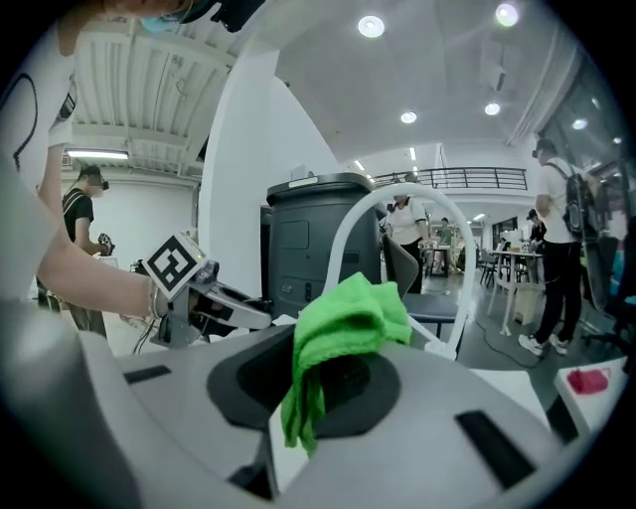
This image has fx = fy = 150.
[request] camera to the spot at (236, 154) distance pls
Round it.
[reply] around 2 ft
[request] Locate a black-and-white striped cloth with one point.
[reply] black-and-white striped cloth not found
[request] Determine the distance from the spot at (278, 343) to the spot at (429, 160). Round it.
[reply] around 22 ft
